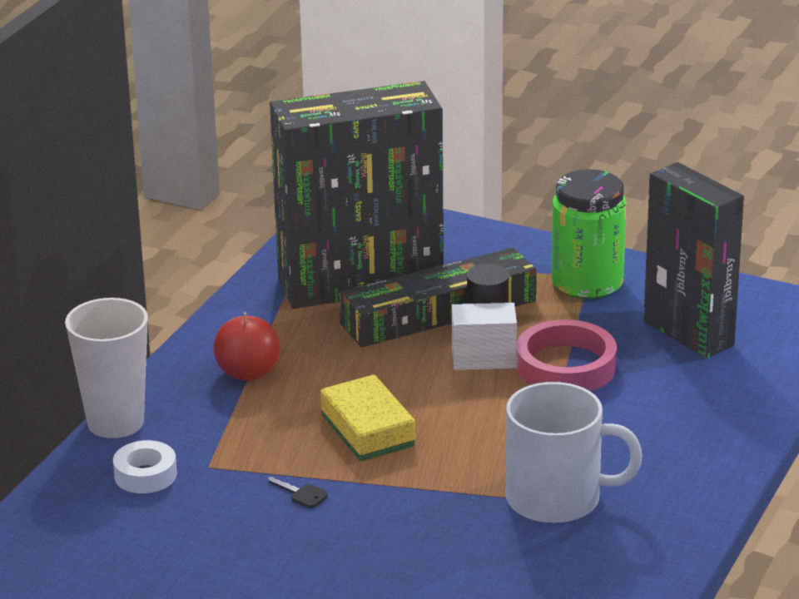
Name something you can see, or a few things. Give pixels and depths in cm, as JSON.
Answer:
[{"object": "cup", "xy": [110, 363], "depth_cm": 229.0}, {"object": "sponge", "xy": [368, 418], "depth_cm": 231.0}]

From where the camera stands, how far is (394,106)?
2.467m

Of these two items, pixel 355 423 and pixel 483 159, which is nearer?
pixel 355 423

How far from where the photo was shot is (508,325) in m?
2.408

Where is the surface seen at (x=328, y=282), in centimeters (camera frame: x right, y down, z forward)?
(-7.2, -1.7, 252.8)

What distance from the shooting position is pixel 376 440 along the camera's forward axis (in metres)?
2.298

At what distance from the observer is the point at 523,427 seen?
2181 millimetres

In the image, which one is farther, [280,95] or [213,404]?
[280,95]

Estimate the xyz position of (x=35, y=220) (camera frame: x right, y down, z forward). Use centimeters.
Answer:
(-39.3, -8.6, 270.6)

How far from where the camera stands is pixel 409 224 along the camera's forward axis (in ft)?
8.264

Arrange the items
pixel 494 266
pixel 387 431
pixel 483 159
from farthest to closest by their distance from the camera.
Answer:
pixel 483 159 → pixel 494 266 → pixel 387 431

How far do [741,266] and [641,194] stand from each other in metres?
0.300

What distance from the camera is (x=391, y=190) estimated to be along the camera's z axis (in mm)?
2494

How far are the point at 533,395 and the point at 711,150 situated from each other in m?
2.465

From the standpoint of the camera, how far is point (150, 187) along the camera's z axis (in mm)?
4492

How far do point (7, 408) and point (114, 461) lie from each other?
1.608ft

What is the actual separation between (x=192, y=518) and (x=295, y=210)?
15.03 inches

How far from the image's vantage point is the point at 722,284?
241.0 cm
